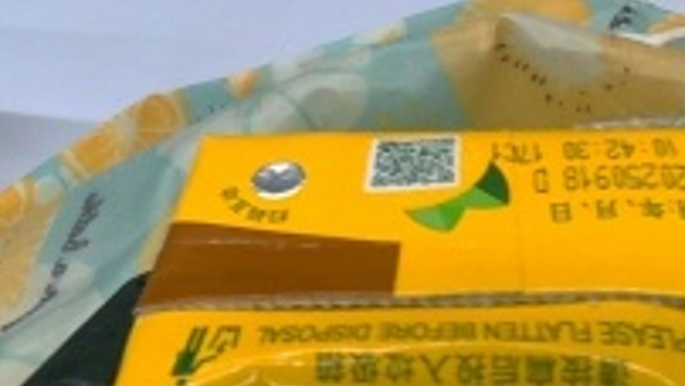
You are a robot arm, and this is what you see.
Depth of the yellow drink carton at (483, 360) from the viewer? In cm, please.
5.2 cm

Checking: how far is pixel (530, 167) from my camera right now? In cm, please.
6.9 cm

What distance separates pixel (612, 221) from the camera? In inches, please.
2.5 in

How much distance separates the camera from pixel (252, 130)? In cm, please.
11.5 cm

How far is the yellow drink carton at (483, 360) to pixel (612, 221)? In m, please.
0.019 m

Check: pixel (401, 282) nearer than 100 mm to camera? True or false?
true

